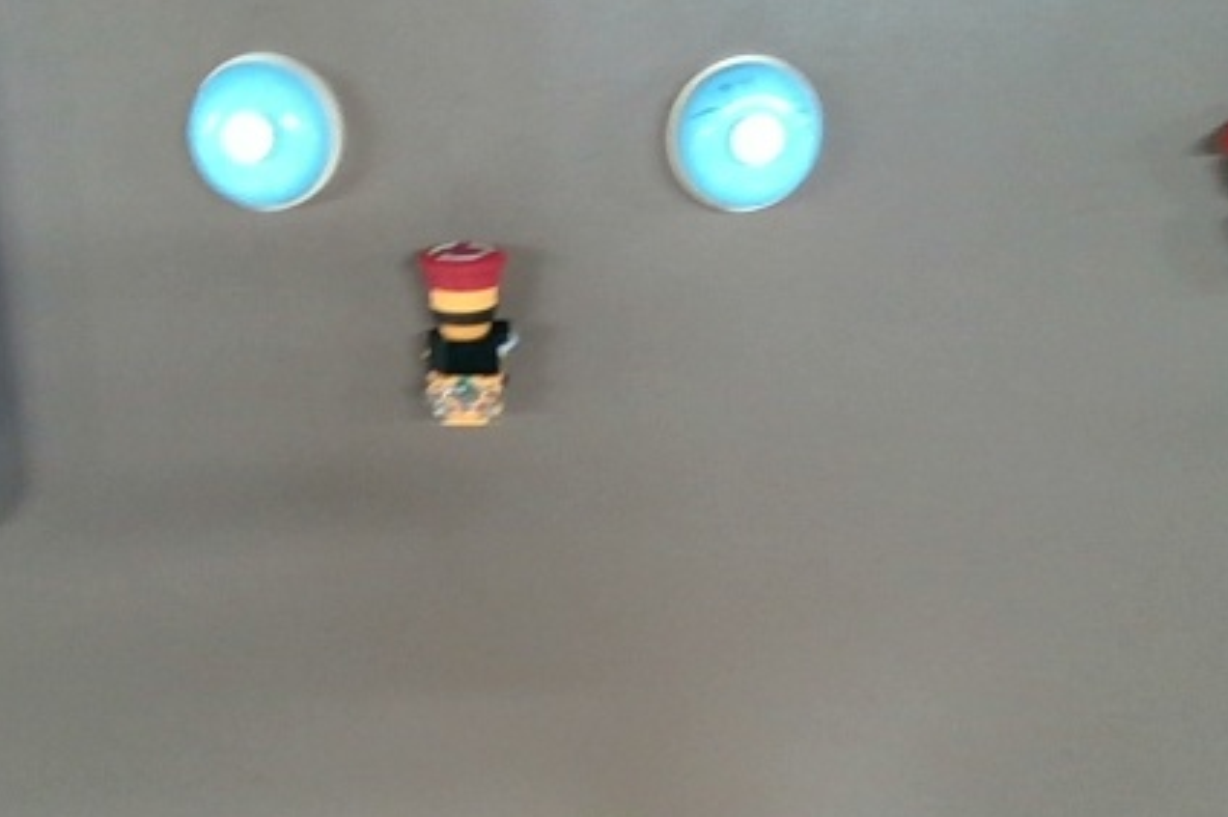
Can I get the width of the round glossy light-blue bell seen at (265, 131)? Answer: About 6.2 centimeters.
